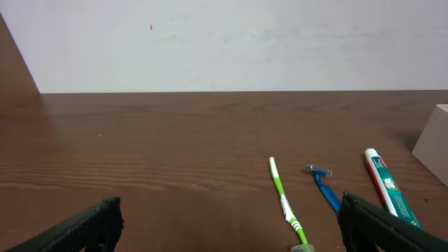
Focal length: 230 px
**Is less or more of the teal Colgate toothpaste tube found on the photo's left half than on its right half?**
less

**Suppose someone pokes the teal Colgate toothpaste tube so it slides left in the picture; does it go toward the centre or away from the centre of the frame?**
toward the centre

